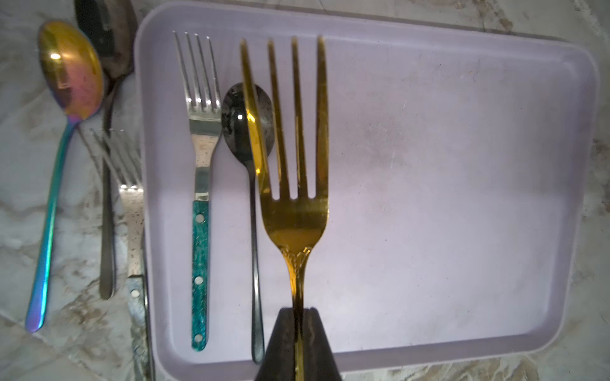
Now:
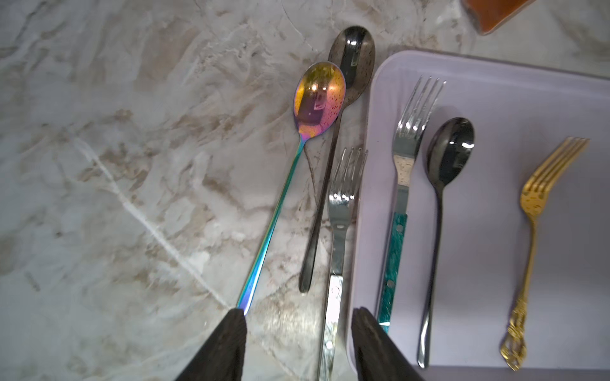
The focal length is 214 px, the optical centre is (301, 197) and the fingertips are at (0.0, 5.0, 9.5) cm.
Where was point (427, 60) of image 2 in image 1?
[208, 12]
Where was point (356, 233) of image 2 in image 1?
[156, 228]
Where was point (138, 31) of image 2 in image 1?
out of view
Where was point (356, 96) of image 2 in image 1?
[127, 66]
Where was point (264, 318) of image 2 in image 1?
[67, 330]
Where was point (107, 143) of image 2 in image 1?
out of view
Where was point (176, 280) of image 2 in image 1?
out of view
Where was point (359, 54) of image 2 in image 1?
[108, 15]
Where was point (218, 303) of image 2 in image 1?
[4, 319]
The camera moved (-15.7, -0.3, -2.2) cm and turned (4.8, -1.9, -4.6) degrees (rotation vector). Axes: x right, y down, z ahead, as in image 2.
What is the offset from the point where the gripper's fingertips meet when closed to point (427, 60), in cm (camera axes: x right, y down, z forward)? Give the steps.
Same point in image 1: (208, 12)
Lens distortion: small
Without the rotation = (208, 12) rotated by (-4.8, 1.9, 4.6) degrees = (235, 37)
Parallax in x = 235 - 427 = -192 px
Pixels from centre = 235 - 301 = -66 px
Depth = (focal length · move right - pixels from centre · move ahead) / parallax = (214 · (-15.7) - (-66) · (-2.2)) / (-192) = (-3359.8 - 145.2) / (-192) = -3505 / (-192) = 18.3 cm
Right of the camera ≈ 10.8 cm
Down from the camera ≈ -11.1 cm
From the fingertips = (right, down, depth) - fingertips = (10.8, -11.1, 18.3) - (0.0, 5.0, 9.5) = (10.8, -16.1, 8.8) cm
Would closing now pinch that exact spot? no
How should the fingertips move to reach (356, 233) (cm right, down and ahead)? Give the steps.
Same point in image 1: (156, 228)
Lens distortion: small
Without the rotation = (156, 228) rotated by (-4.8, 1.9, 4.6) degrees = (162, 234)
Parallax in x = 162 - 356 = -194 px
Pixels from centre = 162 - 301 = -139 px
Depth = (focal length · move right - pixels from centre · move ahead) / parallax = (214 · (-15.7) - (-139) · (-2.2)) / (-194) = (-3359.8 - 305.8) / (-194) = -3665.6 / (-194) = 18.9 cm
Right of the camera ≈ 4.9 cm
Down from the camera ≈ 3.0 cm
From the fingertips = (right, down, depth) - fingertips = (4.9, 3.0, 18.9) - (0.0, 5.0, 9.5) = (4.9, -2.0, 9.4) cm
Would closing now pinch that exact spot? no
